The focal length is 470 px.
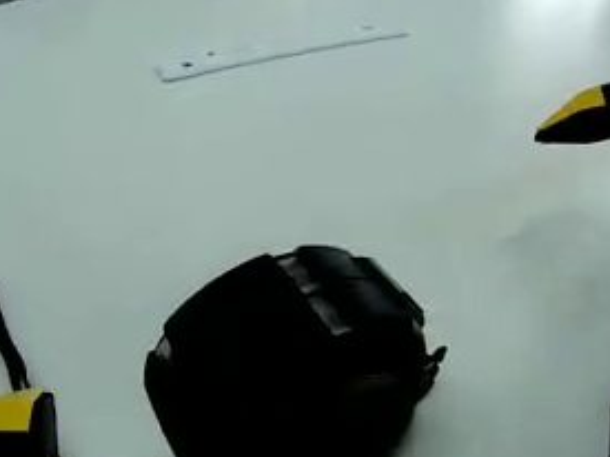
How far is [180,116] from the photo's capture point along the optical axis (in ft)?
1.17

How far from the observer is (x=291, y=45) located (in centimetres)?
47.9

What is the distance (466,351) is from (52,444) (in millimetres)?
172

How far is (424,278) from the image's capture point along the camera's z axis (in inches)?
9.23

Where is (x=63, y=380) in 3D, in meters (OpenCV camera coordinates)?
(-0.108, 0.070, 0.183)

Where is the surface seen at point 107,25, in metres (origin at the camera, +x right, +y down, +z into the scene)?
(-0.271, -0.259, 0.547)

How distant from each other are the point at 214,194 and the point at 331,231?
78 millimetres

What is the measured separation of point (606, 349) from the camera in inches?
7.58

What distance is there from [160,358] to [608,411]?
184 millimetres

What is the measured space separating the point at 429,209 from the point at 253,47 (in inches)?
11.80

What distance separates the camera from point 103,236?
25.3 cm

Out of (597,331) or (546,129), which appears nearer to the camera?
(597,331)

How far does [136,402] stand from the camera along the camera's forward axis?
0.588 ft

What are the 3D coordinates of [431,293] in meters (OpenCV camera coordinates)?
(0.062, 0.033, 0.226)

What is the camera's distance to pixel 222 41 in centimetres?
48.9

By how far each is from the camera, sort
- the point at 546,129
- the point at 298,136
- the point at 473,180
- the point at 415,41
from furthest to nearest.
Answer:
the point at 415,41
the point at 298,136
the point at 473,180
the point at 546,129

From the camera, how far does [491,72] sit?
44.4cm

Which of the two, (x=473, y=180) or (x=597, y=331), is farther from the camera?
(x=473, y=180)

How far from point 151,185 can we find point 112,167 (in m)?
0.04

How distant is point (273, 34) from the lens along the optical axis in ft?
1.67

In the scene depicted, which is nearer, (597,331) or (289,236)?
(597,331)

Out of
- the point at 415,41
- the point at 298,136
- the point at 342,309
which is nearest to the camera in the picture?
the point at 342,309

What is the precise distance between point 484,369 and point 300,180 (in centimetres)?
16.2
